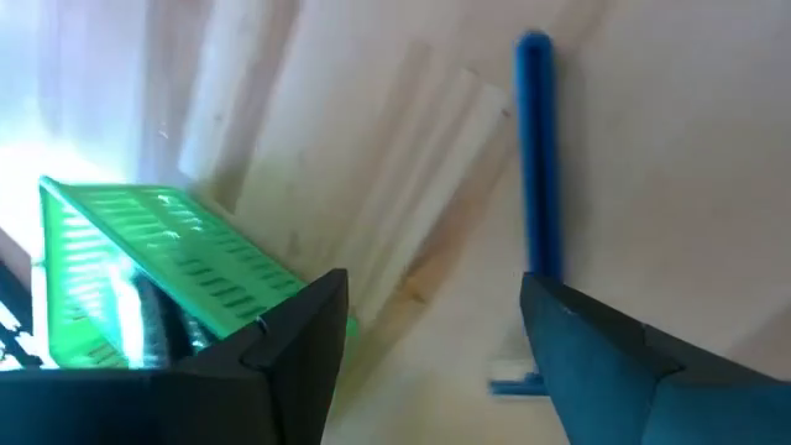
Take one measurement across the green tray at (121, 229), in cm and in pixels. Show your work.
Physical span ≈ 11.5 cm
Opposite edges: (46, 271), (289, 271)
Apparent span = 289 − 46 = 243 px
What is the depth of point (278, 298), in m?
0.17
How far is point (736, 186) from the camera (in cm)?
10.7
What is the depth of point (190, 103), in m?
0.20
